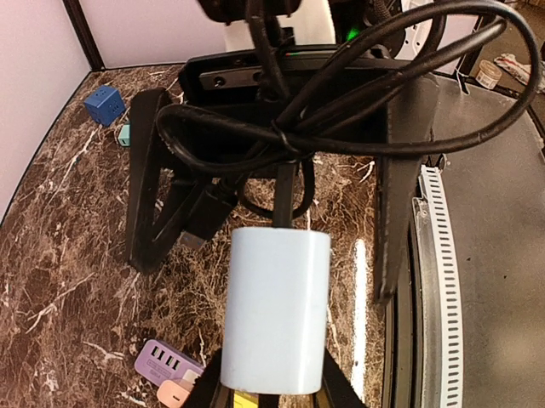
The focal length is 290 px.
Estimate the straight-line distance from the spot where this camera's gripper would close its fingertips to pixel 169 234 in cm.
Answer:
6.6

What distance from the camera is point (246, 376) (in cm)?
6.3

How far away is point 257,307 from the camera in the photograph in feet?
0.22

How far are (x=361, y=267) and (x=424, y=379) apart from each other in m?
0.18

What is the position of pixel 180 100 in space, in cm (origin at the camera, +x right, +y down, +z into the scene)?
(-17.7, -21.8, 56.4)

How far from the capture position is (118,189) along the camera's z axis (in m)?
0.46

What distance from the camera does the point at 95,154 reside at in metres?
0.50

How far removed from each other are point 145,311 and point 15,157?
48.2 centimetres

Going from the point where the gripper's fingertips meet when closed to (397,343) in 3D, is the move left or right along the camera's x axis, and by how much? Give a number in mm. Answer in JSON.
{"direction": "right", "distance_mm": 172}

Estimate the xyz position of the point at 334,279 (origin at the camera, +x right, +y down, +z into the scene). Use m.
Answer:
(0.093, 0.100, 0.379)

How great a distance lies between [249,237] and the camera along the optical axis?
0.243 feet

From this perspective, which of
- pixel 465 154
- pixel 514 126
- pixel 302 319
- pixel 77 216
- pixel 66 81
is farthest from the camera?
pixel 66 81

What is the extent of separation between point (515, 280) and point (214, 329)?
0.49 m

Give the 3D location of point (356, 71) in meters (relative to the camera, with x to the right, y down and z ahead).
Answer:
(0.034, -0.050, 0.099)

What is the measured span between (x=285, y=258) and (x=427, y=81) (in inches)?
3.09

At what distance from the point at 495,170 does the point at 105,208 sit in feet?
2.43

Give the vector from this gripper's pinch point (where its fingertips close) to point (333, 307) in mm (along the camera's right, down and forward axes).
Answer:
(86, 79, 267)

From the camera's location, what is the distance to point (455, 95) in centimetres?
57.8

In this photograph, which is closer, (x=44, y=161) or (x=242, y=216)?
(x=242, y=216)

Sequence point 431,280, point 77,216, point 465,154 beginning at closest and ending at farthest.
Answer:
point 431,280, point 77,216, point 465,154

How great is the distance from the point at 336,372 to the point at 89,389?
40.2 centimetres

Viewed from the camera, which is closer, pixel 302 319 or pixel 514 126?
pixel 302 319

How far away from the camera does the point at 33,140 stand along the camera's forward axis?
527 millimetres

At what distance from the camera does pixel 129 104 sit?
0.57 metres

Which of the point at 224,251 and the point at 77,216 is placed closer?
the point at 224,251

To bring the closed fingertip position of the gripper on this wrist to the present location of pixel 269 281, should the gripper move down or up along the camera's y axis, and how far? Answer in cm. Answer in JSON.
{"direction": "up", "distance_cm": 3.5}

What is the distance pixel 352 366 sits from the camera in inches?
12.55
